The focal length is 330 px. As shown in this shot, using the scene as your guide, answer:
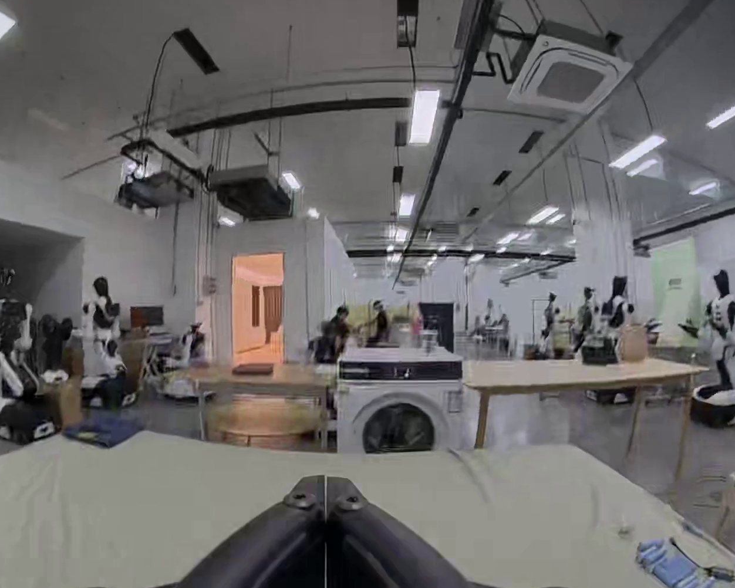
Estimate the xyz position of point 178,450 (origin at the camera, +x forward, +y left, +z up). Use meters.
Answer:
(0.943, 0.650, -0.537)

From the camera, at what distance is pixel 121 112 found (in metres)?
4.755

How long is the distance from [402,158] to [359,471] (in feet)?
27.521

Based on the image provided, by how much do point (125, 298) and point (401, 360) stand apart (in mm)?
5216

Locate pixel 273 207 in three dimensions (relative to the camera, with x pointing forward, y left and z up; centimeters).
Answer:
(602.5, 173.5, 166.5)

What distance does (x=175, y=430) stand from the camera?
2520 millimetres

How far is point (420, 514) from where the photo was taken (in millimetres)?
662

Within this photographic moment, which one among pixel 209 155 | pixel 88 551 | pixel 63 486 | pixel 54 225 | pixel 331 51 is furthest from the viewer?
pixel 209 155

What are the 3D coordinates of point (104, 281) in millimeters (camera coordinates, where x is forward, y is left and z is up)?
(3093, 3051, 238)

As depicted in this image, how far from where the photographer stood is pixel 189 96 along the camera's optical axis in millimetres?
5004

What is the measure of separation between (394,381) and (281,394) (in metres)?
0.570

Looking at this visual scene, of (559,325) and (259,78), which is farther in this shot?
(559,325)

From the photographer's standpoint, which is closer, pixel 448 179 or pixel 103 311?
pixel 103 311

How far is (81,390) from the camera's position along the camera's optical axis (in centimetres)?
266.8

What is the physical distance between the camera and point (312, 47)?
4313 mm

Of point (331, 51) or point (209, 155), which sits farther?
point (209, 155)

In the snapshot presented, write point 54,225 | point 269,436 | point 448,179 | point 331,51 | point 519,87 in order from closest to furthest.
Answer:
point 269,436 → point 519,87 → point 54,225 → point 331,51 → point 448,179

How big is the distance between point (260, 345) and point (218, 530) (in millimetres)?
6498

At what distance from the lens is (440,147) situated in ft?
15.975

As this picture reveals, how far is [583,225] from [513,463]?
6.583 m

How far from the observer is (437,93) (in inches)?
126.21

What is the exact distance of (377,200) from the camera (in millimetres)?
9473

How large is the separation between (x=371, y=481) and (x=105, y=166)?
24.646 feet
